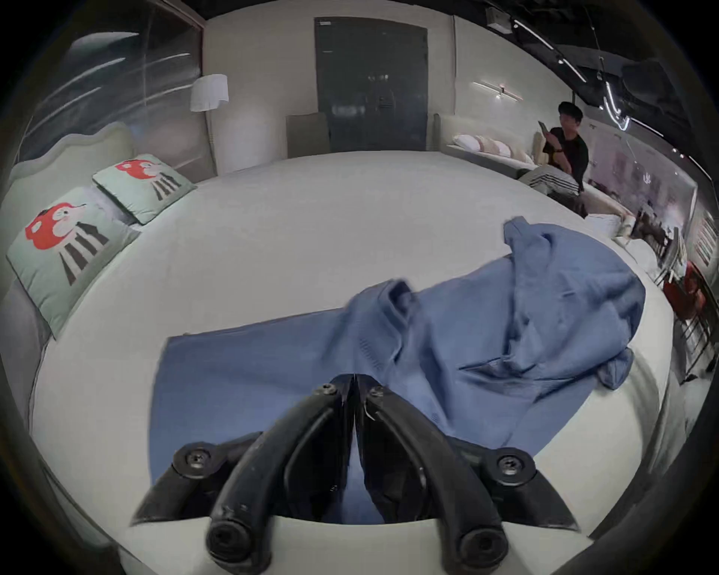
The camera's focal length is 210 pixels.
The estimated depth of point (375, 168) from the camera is 0.630 m.
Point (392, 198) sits 0.385 m from the camera.
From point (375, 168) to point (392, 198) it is 0.330 m.
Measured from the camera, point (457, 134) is 2.194 m away.
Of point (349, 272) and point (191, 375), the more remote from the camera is point (349, 272).
